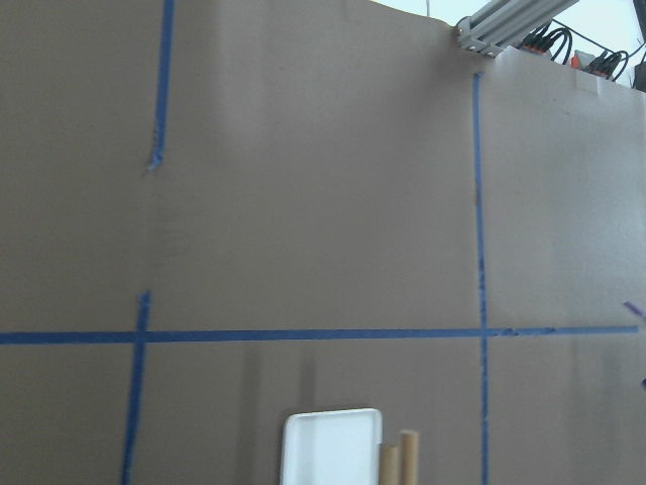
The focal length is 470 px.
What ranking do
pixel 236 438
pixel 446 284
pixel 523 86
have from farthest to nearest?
1. pixel 523 86
2. pixel 446 284
3. pixel 236 438

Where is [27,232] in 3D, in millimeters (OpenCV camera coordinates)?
(-209, -9, 330)

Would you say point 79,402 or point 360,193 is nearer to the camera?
point 79,402

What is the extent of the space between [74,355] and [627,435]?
742mm

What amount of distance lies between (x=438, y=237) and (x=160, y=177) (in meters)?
0.293

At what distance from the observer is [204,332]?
1.282 ft

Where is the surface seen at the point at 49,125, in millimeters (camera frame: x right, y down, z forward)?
(-196, -86, 335)

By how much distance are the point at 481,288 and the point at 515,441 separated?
0.652 feet

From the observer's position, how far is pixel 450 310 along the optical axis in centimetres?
52.0

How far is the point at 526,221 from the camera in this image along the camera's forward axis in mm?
576

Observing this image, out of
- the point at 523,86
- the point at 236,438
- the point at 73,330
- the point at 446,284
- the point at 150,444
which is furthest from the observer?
the point at 523,86

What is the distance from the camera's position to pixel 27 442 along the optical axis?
332 millimetres

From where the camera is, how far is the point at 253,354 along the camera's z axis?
0.412 m

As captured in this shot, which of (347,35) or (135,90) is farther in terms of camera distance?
(347,35)

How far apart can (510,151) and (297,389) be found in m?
0.371

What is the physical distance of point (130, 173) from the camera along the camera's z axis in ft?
1.186

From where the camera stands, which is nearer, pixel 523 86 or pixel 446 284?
pixel 446 284

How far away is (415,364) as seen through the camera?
498mm

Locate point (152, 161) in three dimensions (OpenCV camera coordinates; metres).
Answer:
(-0.134, -0.066, 0.369)

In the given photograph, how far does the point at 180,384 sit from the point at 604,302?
0.577 m

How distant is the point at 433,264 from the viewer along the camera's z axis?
1.664ft

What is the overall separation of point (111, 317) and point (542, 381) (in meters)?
0.513

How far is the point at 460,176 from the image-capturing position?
0.524 metres
